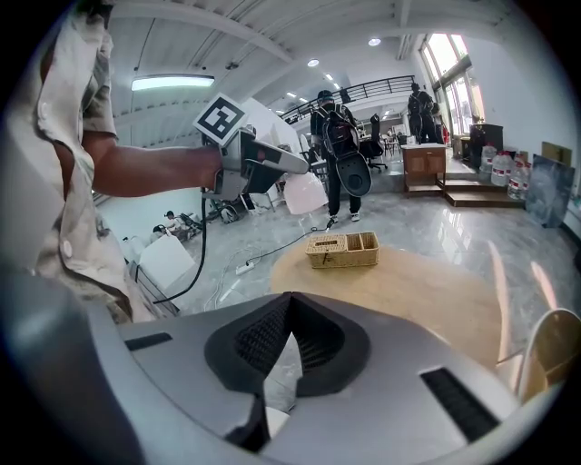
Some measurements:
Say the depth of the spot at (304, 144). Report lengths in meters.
5.563
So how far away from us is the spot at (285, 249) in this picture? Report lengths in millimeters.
1698
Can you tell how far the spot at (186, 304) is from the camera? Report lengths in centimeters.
129.1
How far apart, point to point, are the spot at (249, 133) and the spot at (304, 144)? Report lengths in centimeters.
648.9
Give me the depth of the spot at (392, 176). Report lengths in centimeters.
201.6
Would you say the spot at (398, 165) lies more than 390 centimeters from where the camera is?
no
